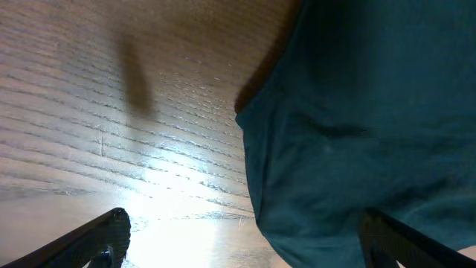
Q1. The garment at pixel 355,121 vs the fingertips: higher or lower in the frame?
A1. Higher

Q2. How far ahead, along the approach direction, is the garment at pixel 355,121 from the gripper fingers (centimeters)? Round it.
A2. 8 centimeters

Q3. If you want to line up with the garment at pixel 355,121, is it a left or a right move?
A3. Right

